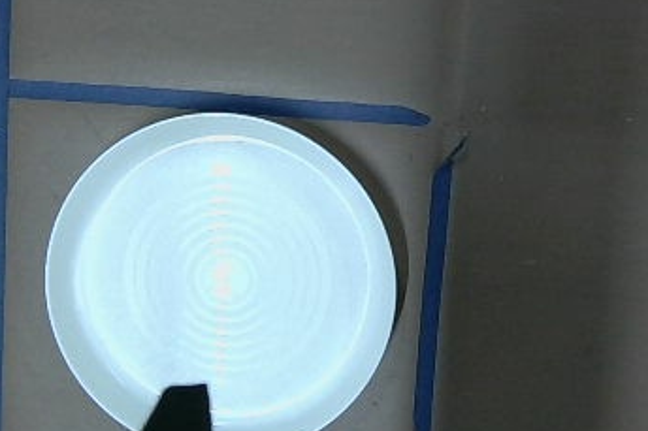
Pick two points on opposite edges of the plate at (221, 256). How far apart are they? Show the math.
Real size ≈ 18.1 cm
Edge pixels: (54, 232), (388, 331)
Size in the image = √((388 − 54)² + (331 − 232)²) = 348 px
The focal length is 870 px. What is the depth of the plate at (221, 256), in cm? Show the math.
Depth = focal length × real size / size in the image = 870 × 18.1 / 348 = 45.3 cm
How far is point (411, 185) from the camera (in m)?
0.455
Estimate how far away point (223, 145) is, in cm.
45.1
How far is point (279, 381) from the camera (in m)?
0.463
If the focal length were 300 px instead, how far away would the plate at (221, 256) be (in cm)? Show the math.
Depth = focal length × real size / size in the image = 300 × 18.1 / 348 = 15.6 cm
